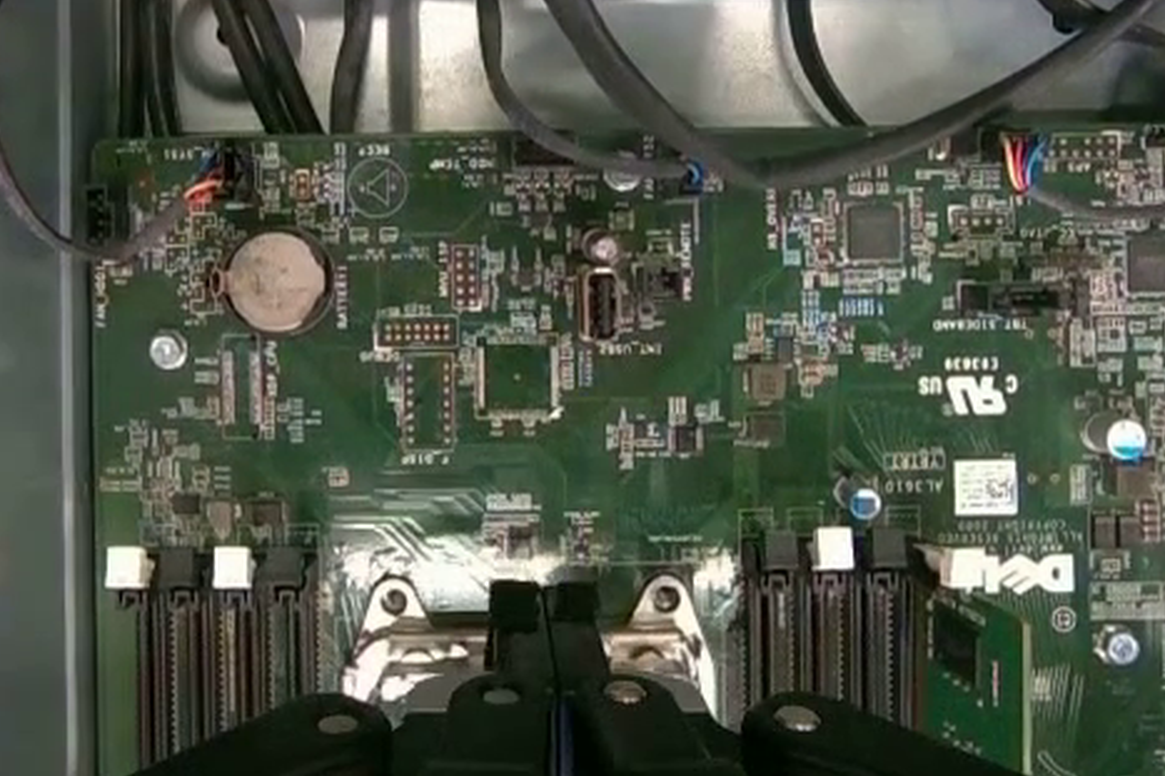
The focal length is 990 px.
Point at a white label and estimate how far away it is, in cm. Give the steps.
Pixel: (984, 482)
Edge pixels: (954, 487), (1016, 487)
Span in the image = 1016 − 954 = 62 px
Real span ≈ 1.3 cm
Distance from the camera = focal length × real span ÷ span in the image = 990 × 1.3 ÷ 62 = 20.8 cm
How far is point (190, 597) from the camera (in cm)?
19.1
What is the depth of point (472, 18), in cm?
21.8
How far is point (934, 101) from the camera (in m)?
0.217
